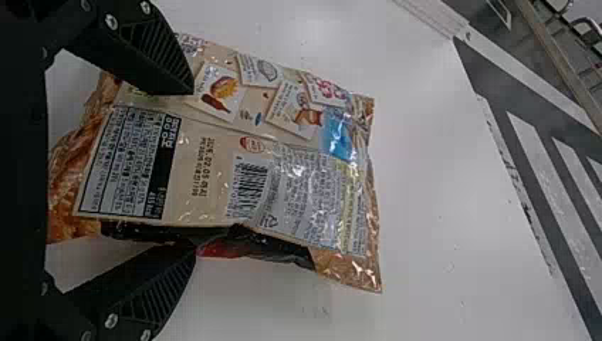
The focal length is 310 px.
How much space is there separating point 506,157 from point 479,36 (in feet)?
7.025

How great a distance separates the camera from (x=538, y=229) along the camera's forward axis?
2249 mm

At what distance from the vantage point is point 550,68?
538.2cm

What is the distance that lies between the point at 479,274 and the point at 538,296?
11.1 cm

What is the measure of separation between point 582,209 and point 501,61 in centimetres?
198.6

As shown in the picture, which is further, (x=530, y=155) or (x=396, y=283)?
(x=530, y=155)

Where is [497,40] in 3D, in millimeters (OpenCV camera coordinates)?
(2692, -1808, 4292)

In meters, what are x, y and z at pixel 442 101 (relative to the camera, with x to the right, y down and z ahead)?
(0.214, -0.106, 0.483)

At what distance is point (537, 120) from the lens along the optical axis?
3521mm

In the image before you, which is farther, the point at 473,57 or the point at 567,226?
the point at 473,57

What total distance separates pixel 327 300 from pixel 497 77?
4027 millimetres

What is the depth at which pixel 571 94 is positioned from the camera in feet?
17.619

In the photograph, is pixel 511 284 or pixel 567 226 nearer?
pixel 511 284

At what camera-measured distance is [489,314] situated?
1.019 feet

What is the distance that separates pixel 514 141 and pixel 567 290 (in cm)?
130.5

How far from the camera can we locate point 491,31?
4.366 metres

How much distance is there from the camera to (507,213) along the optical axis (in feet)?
1.395

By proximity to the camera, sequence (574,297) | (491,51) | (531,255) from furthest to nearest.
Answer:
(491,51), (574,297), (531,255)

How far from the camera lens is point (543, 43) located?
6003mm

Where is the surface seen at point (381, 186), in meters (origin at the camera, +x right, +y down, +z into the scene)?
(0.077, 0.018, 0.315)

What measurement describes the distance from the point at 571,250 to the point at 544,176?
707 millimetres

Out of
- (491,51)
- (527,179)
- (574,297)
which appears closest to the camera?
(574,297)

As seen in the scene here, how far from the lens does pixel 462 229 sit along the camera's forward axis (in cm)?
35.3
